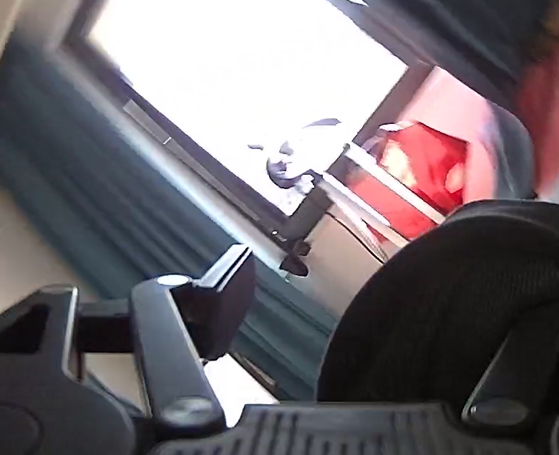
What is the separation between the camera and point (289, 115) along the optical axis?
2024 mm

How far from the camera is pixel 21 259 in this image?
89.38 inches

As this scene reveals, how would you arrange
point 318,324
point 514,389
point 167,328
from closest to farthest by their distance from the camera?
point 514,389 < point 167,328 < point 318,324

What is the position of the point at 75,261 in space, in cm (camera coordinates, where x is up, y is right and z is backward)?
(-18.4, -95.9, -238.7)

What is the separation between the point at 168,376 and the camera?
7.1 cm

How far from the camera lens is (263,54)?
198.1cm

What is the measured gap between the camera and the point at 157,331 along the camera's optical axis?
0.271 feet

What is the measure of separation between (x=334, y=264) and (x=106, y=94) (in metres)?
1.242

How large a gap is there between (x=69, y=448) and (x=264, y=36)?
2.049 meters

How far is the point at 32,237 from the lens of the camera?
2.408 m

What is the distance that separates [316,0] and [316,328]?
4.045ft

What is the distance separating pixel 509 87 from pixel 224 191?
1.242 metres

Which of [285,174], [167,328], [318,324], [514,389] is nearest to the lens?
[514,389]

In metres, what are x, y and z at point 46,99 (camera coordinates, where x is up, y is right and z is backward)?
(0.529, -1.058, -2.187)

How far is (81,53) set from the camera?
2276 millimetres

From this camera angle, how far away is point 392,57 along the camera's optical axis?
5.954ft

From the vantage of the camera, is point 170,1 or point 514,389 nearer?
point 514,389

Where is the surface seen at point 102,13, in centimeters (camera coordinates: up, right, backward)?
(93.2, -83.0, -219.3)

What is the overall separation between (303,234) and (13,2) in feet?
5.069

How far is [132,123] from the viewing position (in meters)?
2.211

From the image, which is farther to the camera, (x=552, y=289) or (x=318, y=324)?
(x=318, y=324)

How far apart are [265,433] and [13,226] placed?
2.652 meters
